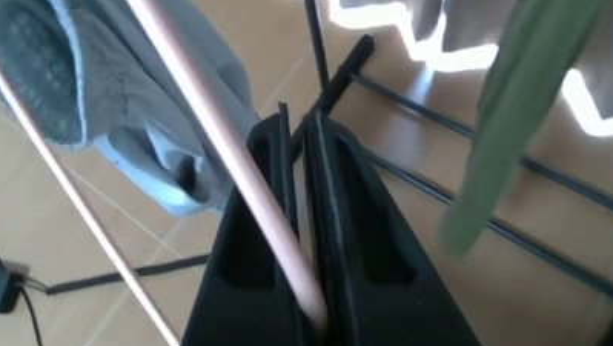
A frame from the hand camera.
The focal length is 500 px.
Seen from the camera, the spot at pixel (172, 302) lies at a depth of 1110 millimetres.
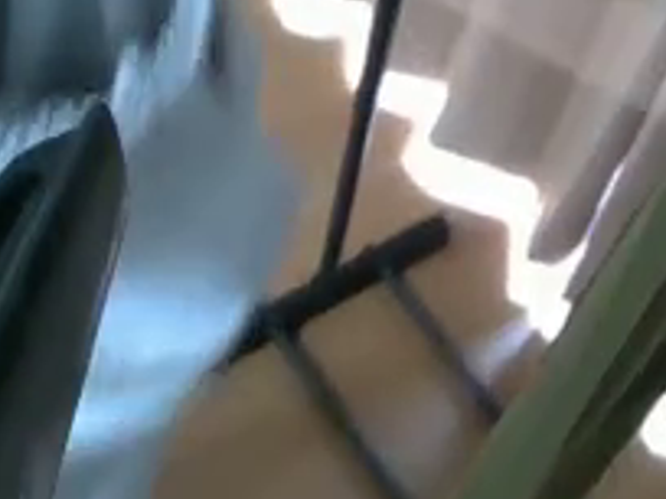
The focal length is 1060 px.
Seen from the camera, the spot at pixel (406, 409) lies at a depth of 1192 millimetres.
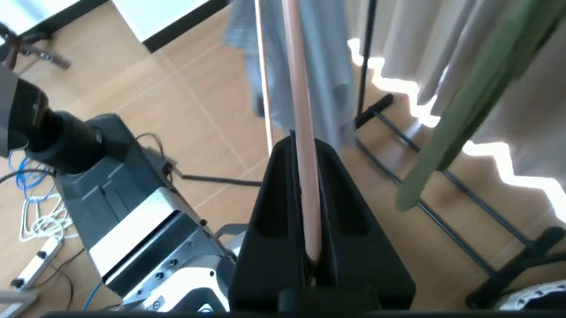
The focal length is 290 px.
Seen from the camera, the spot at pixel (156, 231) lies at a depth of 403 millimetres.
